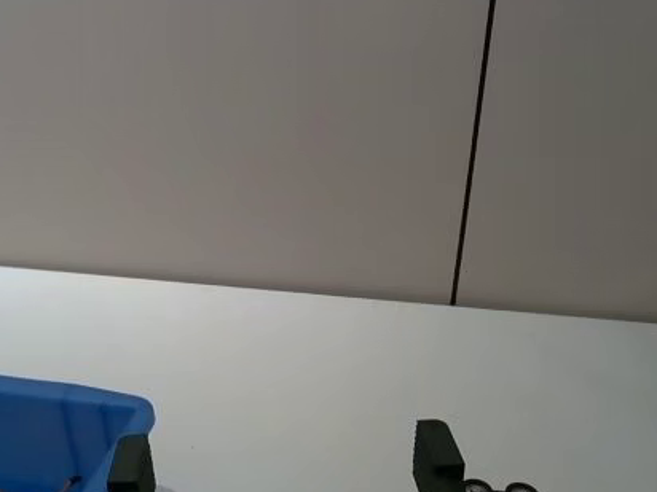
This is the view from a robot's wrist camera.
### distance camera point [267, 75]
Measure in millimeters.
approx. 512 mm

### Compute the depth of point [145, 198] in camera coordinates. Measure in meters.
approx. 0.567 m

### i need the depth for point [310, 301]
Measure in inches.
approx. 22.2 in

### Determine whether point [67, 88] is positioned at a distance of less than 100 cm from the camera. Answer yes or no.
yes

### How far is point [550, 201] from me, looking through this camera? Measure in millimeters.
approx. 533 mm

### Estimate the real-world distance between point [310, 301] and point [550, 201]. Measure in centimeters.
approx. 21.7 cm

